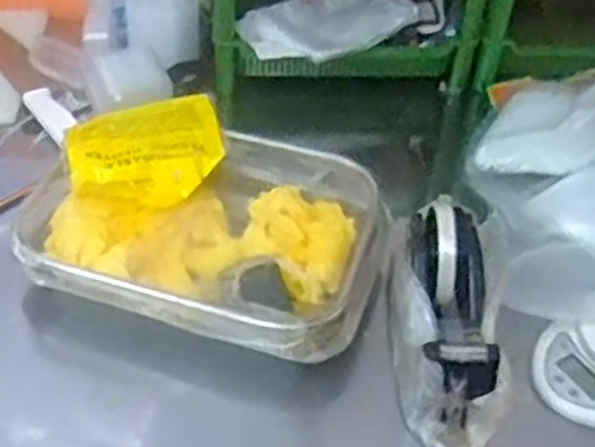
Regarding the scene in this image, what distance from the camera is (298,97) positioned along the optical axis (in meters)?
0.991

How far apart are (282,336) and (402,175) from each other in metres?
0.461

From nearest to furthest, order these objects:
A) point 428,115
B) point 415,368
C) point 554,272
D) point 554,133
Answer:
point 415,368 → point 554,272 → point 554,133 → point 428,115

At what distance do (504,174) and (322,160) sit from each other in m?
0.206

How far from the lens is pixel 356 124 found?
39.86 inches

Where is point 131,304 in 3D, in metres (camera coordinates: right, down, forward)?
(-0.133, 0.064, 0.647)

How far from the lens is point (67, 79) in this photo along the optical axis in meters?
0.922

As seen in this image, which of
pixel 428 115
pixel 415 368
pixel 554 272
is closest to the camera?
pixel 415 368

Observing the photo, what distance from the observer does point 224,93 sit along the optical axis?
95.1 centimetres

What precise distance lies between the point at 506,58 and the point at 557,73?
64 millimetres

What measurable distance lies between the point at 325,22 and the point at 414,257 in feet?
1.218

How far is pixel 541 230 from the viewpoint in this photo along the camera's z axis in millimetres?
786

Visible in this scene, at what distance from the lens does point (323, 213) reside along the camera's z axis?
0.748m

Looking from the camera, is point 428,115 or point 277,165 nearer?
point 277,165

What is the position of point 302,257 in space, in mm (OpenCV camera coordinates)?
(3, 29, 707)

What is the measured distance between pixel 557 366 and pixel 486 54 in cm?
40.8

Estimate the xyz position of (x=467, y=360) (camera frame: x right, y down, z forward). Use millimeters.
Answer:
(115, 94, 581)

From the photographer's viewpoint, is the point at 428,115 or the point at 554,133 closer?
the point at 554,133

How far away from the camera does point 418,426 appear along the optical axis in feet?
2.006

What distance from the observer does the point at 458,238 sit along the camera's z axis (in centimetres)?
63.2

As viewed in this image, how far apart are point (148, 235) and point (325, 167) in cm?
17.0

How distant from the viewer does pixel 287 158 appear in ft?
2.478

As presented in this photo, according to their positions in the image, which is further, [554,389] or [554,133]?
[554,133]
